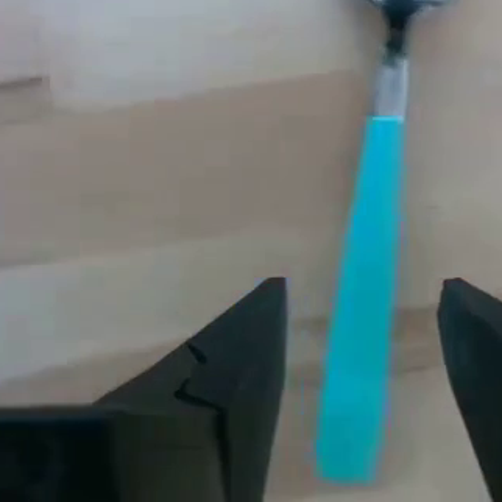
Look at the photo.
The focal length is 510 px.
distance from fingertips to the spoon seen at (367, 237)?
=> The gap between the jaw tips and the spoon seen at (367, 237) is about 4.2 centimeters.
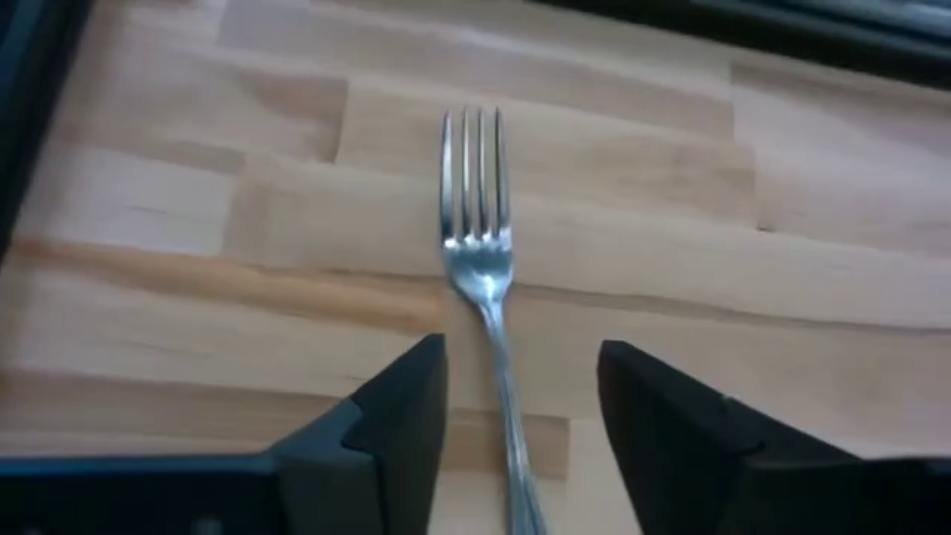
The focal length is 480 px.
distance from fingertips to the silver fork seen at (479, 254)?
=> The gap between the jaw tips and the silver fork seen at (479, 254) is about 8.8 centimeters.
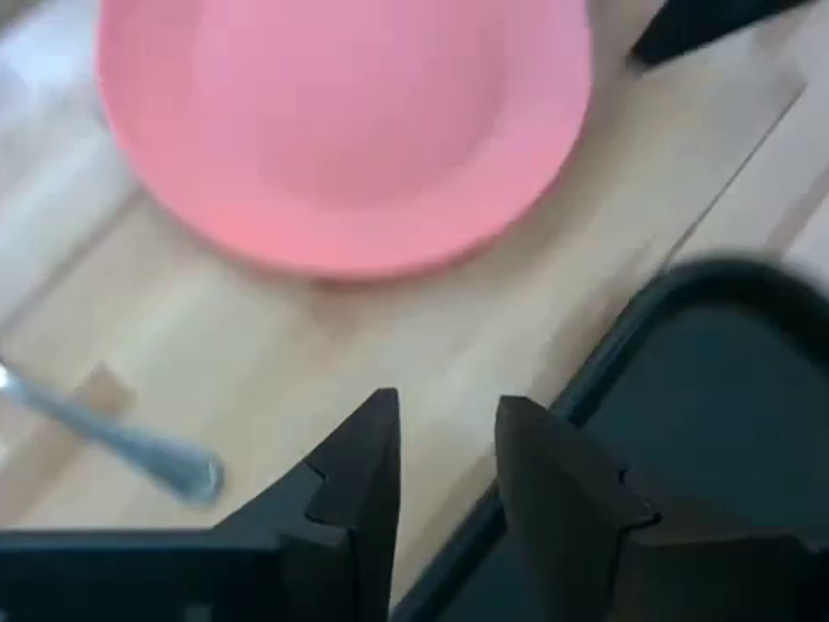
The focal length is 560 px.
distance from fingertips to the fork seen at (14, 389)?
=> The gap between the jaw tips and the fork seen at (14, 389) is about 24.4 centimeters.
